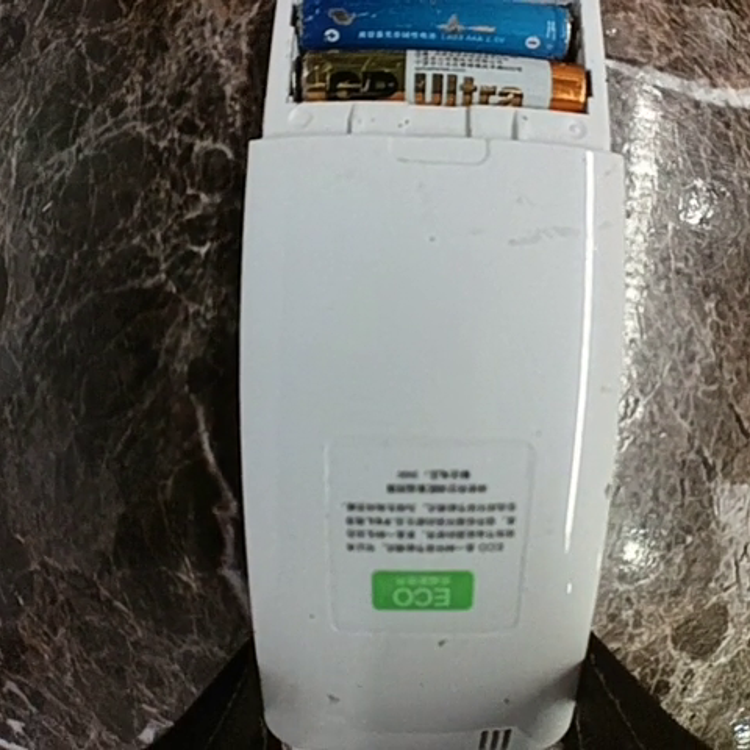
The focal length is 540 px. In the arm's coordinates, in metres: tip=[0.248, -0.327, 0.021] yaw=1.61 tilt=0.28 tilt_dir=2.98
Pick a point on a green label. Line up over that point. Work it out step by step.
Green label: at (399, 589)
Going straight down, the gripper lands at: (421, 660)
Gap right in the image: about -0.004 m
Gap up in the image: about 0.026 m
Image right, in the arm's axes = (cos(yaw), sin(yaw)) = (cos(1.61), sin(1.61)) = (-0.039, 0.999)
Image up, in the arm's axes = (-sin(yaw), cos(yaw)) = (-0.999, -0.039)
Move = gap right * image right + gap up * image up = -0.004 * (-0.039, 0.999) + 0.026 * (-0.999, -0.039) = (-0.026, -0.005) m
New position = tip + move = (0.248, -0.327) + (-0.026, -0.005) = (0.222, -0.332) m
Distance to move = sqrt((-0.026)^2 + (-0.005)^2) = 0.026 m
Lined up before the move (within 0.02 m)? 0.026 >= 0.02, so no
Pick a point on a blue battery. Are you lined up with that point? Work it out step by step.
Blue battery: at (532, 30)
Going straight down, the gripper lands at: (421, 660)
Gap right in the image: about 0.018 m
Gap up in the image: about 0.109 m
Image right, in the arm's axes = (cos(yaw), sin(yaw)) = (cos(1.61), sin(1.61)) = (-0.039, 0.999)
Image up, in the arm's axes = (-sin(yaw), cos(yaw)) = (-0.999, -0.039)
Move = gap right * image right + gap up * image up = 0.018 * (-0.039, 0.999) + 0.109 * (-0.999, -0.039) = (-0.110, 0.014) m
New position = tip + move = (0.248, -0.327) + (-0.110, 0.014) = (0.138, -0.313) m
Distance to move = sqrt((-0.110)^2 + 0.014^2) = 0.111 m
Lined up (within 0.02 m)? 0.111 >= 0.02, so no
